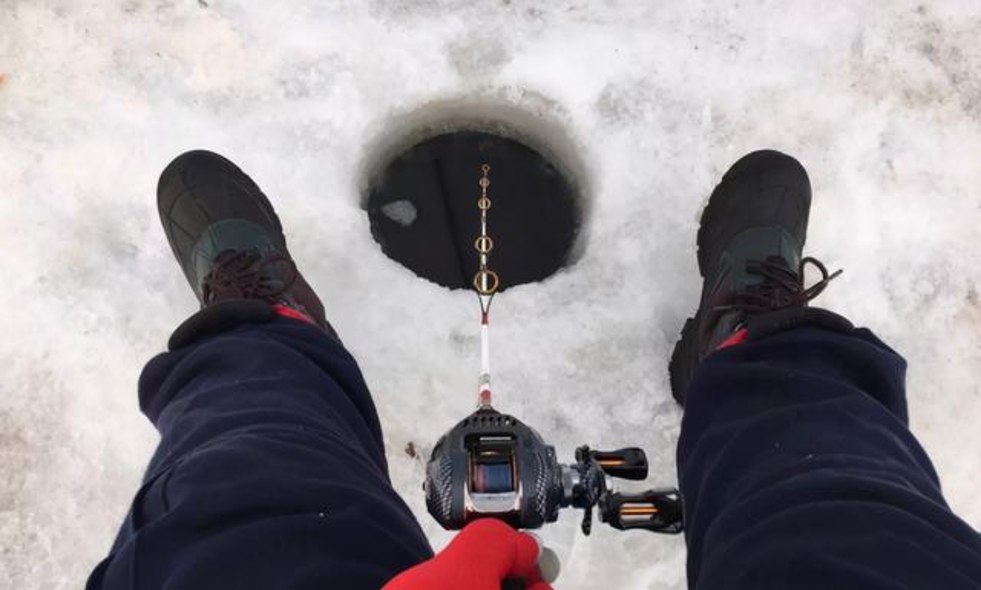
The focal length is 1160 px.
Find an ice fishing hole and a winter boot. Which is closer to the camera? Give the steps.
Ice fishing hole: at (451, 209), depth ≈ 126.3 cm
Winter boot: at (751, 261), depth ≈ 112.4 cm
Comparison: 112.4 < 126.3
Closer to the camera: winter boot
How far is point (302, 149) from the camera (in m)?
1.198
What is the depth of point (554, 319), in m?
1.143
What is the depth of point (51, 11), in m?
1.246
